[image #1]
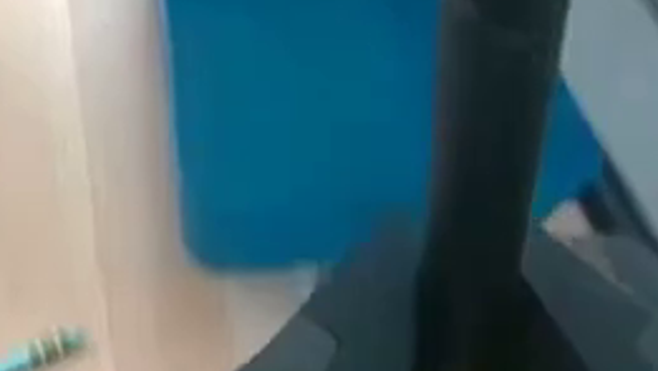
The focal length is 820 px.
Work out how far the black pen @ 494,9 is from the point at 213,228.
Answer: The vector from the black pen @ 494,9 to the point at 213,228 has a length of 269 mm.
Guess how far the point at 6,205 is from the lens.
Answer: The distance between the lens and the point at 6,205 is 358 mm.
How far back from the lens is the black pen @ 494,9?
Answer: By my estimate, the black pen @ 494,9 is 65 mm from the camera.
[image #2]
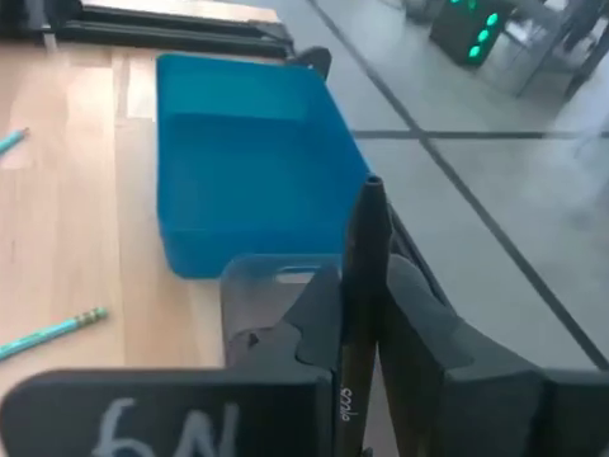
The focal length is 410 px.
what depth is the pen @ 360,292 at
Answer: The distance from the camera to the pen @ 360,292 comes out to 90 mm.
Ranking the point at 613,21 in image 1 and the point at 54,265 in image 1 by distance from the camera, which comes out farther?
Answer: As for the point at 613,21 in image 1 and the point at 54,265 in image 1, the farther away is the point at 613,21 in image 1.
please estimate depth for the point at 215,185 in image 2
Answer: In camera coordinates, the point at 215,185 in image 2 has a depth of 413 mm.
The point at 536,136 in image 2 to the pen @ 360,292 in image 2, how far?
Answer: A string stretched from the point at 536,136 in image 2 to the pen @ 360,292 in image 2 would measure 2955 mm.
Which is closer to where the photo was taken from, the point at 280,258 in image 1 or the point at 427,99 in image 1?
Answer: Out of the point at 280,258 in image 1 and the point at 427,99 in image 1, closest to the camera is the point at 280,258 in image 1.
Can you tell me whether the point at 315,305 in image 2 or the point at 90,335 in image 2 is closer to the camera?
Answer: Out of the point at 315,305 in image 2 and the point at 90,335 in image 2, closest to the camera is the point at 315,305 in image 2.
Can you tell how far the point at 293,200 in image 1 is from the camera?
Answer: Measured from the camera, the point at 293,200 in image 1 is 314 mm away.
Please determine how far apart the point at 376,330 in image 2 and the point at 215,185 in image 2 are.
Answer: Going straight from the point at 376,330 in image 2 to the point at 215,185 in image 2 covers 346 mm.
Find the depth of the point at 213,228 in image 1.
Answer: The point at 213,228 in image 1 has a depth from the camera of 326 mm.
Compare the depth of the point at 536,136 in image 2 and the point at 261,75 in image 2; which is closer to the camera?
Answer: Measured from the camera, the closer of the point at 536,136 in image 2 and the point at 261,75 in image 2 is the point at 261,75 in image 2.
